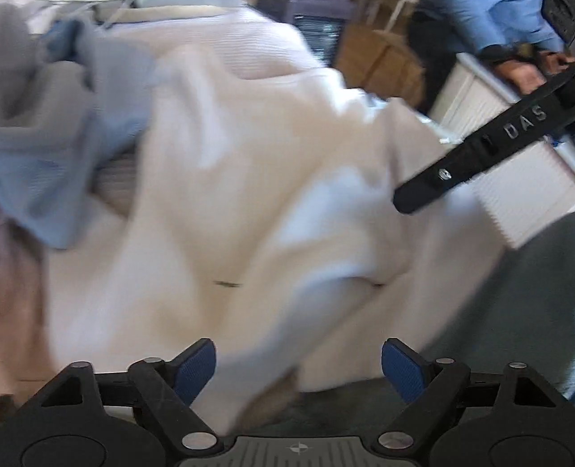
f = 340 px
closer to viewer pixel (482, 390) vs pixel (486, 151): pixel (482, 390)
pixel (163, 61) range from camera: 0.33 m
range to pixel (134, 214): 0.22 m
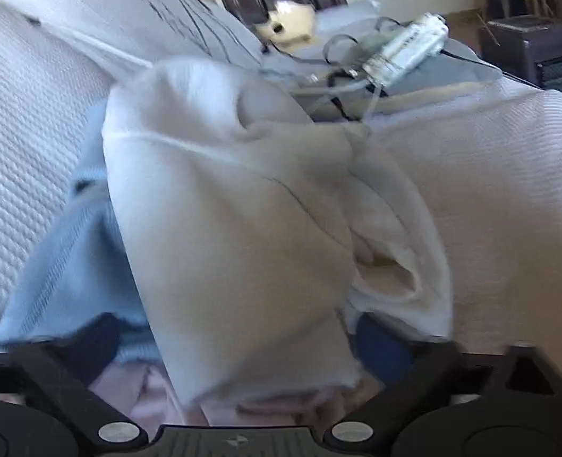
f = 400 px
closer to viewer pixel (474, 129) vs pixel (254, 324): pixel (254, 324)
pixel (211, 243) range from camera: 0.15 m
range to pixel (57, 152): 0.34 m
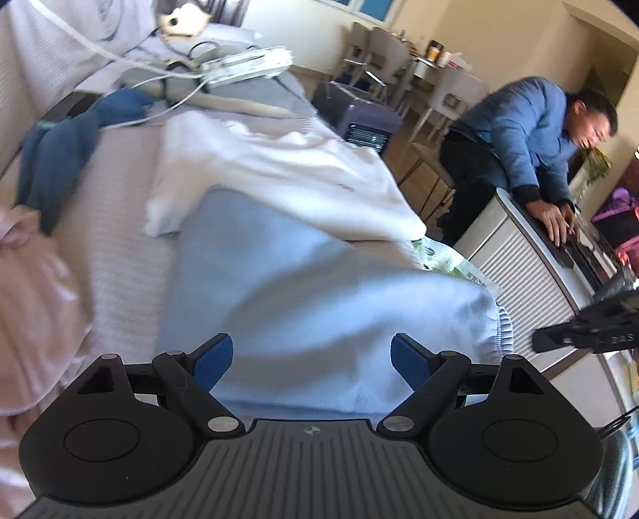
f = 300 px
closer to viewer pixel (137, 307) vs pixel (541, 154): pixel (137, 307)
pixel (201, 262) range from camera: 0.21 m
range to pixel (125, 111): 0.37 m
